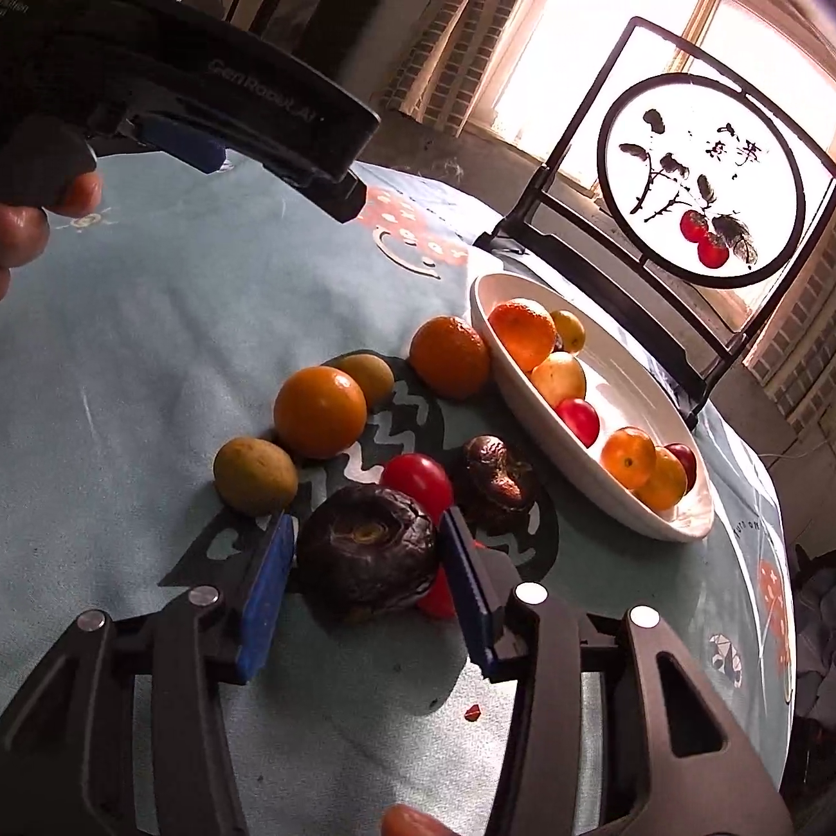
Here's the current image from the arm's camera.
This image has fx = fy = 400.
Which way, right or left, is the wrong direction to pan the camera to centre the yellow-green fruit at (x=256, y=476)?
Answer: right
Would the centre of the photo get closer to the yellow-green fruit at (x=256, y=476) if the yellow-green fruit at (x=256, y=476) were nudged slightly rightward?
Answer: yes
